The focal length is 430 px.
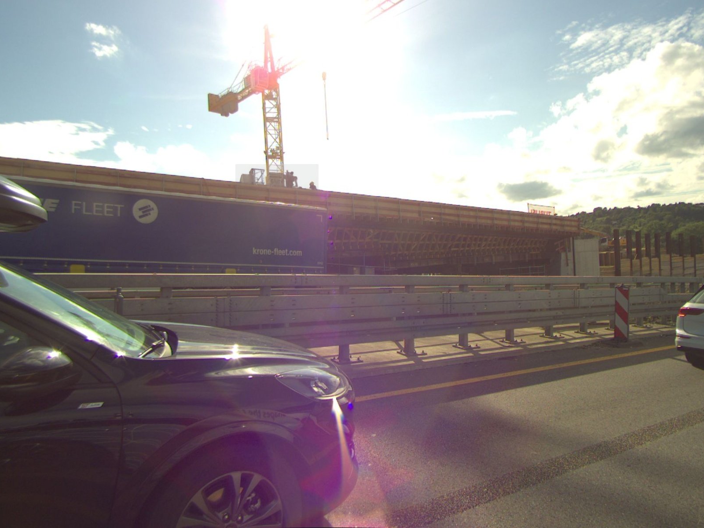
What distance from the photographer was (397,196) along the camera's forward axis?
28.2 metres

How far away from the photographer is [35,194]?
12.8m

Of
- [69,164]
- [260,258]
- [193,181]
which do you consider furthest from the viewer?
[193,181]

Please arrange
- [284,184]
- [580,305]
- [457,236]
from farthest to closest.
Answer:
[457,236] > [284,184] > [580,305]

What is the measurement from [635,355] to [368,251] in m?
22.9

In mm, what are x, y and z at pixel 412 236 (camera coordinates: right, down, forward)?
(4813, -2125, 34875)

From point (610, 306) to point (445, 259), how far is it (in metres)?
25.2

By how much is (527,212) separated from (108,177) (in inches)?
1179

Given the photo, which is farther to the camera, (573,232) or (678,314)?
(573,232)

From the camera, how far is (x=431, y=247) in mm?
33196

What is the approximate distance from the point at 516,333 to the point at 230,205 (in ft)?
36.5

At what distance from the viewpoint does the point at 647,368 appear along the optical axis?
681cm

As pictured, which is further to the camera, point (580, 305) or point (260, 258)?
point (260, 258)

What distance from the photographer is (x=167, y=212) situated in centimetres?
1492

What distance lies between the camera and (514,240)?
41123 mm

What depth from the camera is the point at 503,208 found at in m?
33.9

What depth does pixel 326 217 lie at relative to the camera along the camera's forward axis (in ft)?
60.8

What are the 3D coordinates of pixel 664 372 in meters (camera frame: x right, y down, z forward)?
(4.64, 1.54, 6.64)

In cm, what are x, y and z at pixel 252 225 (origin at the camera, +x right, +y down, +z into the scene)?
(-384, -144, 1663)

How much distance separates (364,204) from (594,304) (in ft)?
58.1

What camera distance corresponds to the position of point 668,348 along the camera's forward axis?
6.79 metres

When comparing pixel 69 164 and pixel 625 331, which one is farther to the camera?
pixel 69 164

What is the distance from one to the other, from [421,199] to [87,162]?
19.5m
